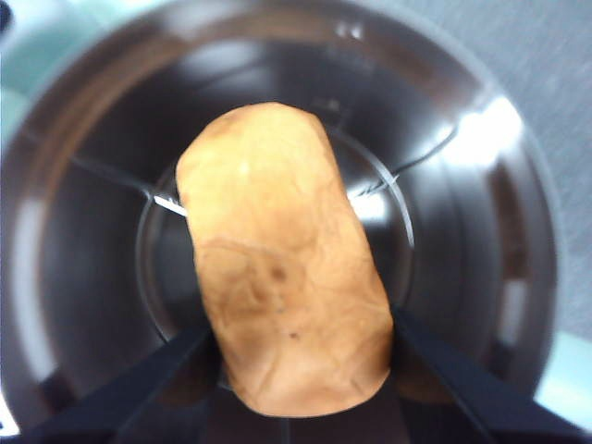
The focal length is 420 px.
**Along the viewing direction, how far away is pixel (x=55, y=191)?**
0.123 meters

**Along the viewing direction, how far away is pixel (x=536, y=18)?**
0.274 meters

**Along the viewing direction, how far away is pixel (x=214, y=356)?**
0.109 meters

